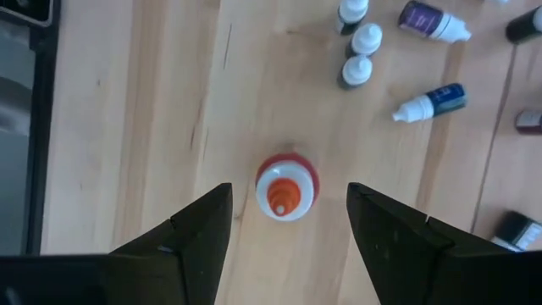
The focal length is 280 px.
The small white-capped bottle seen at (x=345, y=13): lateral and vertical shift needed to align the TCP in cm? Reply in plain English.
Just 3.8 centimeters right and 7.7 centimeters up.
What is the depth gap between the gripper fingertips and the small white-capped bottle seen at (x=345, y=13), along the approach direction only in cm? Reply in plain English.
Still 10.1 centimeters.
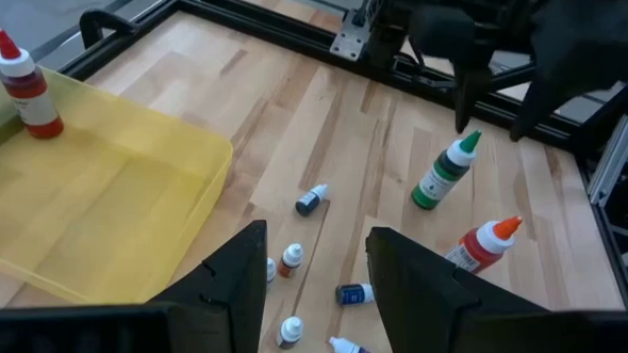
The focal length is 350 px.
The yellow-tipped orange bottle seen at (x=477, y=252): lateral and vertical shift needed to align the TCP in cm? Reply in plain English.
Just 16.0 centimeters right and 11.5 centimeters down.
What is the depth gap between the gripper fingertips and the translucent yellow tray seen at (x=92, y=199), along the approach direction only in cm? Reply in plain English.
Still 22.6 centimeters.
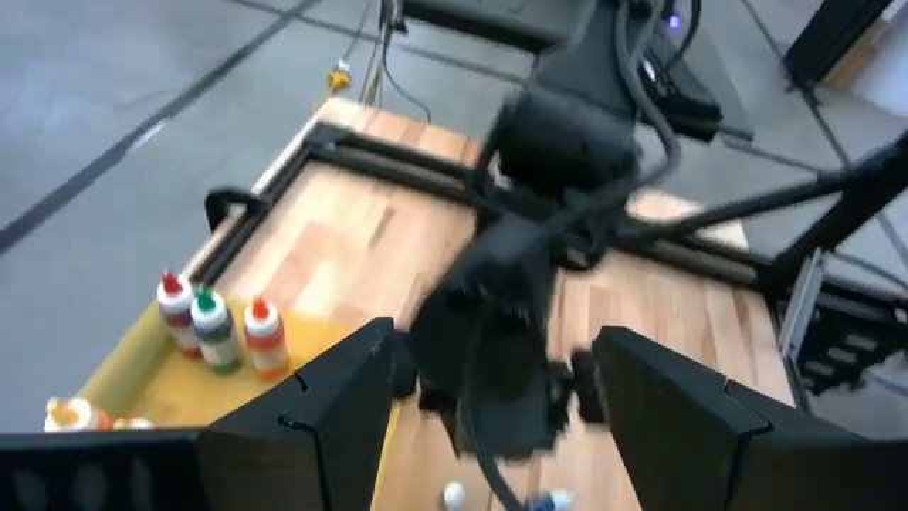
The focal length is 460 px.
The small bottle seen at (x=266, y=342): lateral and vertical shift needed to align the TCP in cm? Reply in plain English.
Just 18.7 centimeters left and 15.9 centimeters down.
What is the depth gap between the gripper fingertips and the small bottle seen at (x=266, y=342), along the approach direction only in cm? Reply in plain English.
Still 27.0 centimeters.
